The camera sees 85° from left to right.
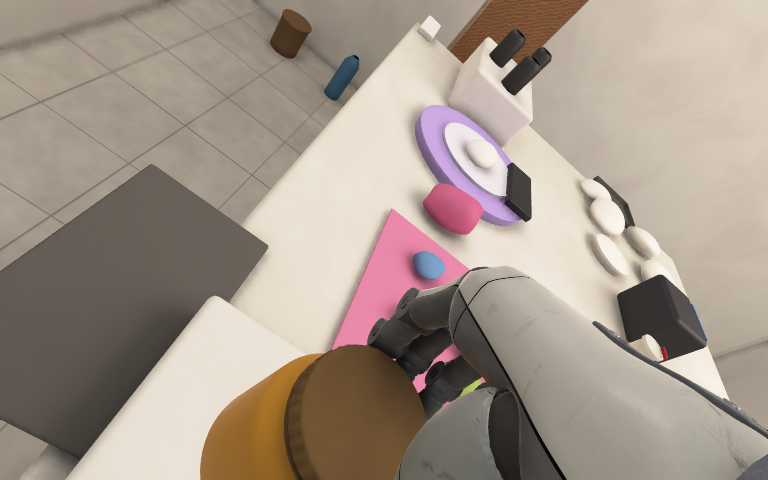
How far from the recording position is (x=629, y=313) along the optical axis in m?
1.148

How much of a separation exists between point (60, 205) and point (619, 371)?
1.447 metres

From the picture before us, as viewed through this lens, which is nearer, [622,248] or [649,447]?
[649,447]

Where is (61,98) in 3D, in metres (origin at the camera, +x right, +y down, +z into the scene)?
(-1.036, -0.454, 1.344)

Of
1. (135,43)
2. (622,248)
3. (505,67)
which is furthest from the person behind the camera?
(135,43)

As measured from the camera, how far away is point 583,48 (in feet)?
6.886

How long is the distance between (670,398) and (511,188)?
1053 millimetres

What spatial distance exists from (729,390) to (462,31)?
302.7 centimetres

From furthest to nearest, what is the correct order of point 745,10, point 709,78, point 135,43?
1. point 709,78
2. point 745,10
3. point 135,43

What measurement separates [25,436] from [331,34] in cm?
221.9

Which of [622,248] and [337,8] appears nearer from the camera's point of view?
[622,248]

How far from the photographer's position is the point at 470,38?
165.4 centimetres

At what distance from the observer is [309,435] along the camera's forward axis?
15.0 centimetres

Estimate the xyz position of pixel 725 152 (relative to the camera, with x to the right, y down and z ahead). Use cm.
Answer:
(181.8, -46.6, 222.8)

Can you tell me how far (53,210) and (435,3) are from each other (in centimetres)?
190.7

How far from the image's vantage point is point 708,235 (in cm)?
253.6

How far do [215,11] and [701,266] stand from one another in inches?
126.59

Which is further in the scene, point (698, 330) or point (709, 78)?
point (709, 78)

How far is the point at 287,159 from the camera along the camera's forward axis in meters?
1.827

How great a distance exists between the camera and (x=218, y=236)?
0.529 m

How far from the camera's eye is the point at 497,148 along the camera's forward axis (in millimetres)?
1234

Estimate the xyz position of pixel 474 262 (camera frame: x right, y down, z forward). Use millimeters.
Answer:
(189, 47, 875)

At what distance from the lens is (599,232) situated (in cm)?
145.7
